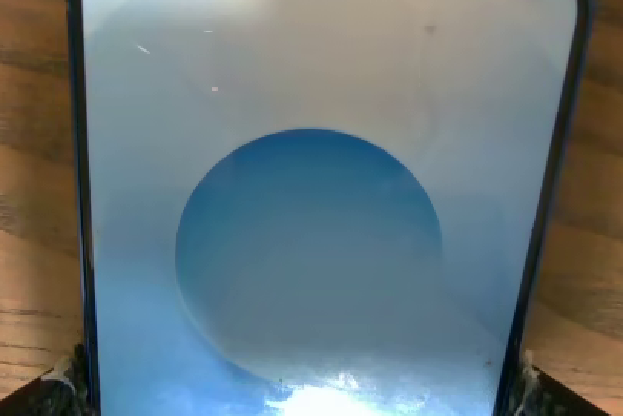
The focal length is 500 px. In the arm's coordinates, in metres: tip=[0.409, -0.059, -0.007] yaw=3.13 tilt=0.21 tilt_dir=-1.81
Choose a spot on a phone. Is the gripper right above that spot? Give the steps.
Phone: pixel (326, 83)
Where the gripper would land: (296, 393)
Gap right in the image ~ 0.003 m
Gap up in the image ~ 0.057 m
Image right, in the arm's axes = (cos(yaw), sin(yaw)) = (cos(3.13), sin(3.13)) = (-1.000, 0.012)
Image up, in the arm's axes = (-sin(yaw), cos(yaw)) = (-0.012, -1.000)
Move = gap right * image right + gap up * image up = 0.003 * (-1.000, 0.012) + 0.057 * (-0.012, -1.000) = (-0.004, -0.057) m
Target = tip + move = (0.409, -0.059) + (-0.004, -0.057) = (0.405, -0.116) m
Distance to move = sqrt((-0.004)**2 + (-0.057)**2) = 0.057 m
Lined up (within 0.02 m)? 0.057 >= 0.02, so no
